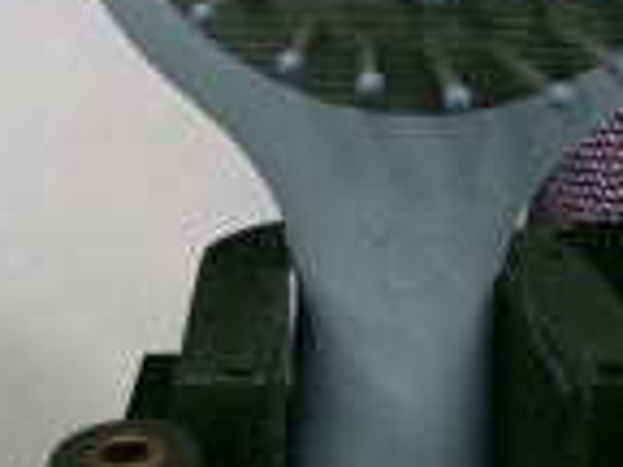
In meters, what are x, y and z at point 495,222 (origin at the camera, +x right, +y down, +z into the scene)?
(0.017, -0.001, 0.087)

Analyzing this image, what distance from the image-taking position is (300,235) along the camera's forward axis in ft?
0.285

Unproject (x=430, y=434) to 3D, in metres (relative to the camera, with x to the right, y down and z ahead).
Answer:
(0.011, 0.018, 0.085)

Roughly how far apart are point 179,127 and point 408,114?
10.26 inches

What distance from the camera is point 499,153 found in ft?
0.282

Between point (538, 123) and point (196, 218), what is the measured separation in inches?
8.69

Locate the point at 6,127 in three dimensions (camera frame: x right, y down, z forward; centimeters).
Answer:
(-10.9, -3.8, 33.4)

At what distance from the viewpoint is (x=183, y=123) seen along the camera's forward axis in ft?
1.115

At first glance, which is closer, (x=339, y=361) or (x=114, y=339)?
(x=339, y=361)

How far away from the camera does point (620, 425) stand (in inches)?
2.80

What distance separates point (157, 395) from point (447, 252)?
1.14 inches

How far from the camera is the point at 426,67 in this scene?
84 mm

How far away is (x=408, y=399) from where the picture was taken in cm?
8.5

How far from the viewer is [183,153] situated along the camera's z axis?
0.326m

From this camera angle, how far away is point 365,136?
0.086 meters

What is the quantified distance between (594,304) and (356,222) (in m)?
0.022

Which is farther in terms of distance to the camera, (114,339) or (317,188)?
(114,339)

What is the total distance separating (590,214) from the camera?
0.701 ft
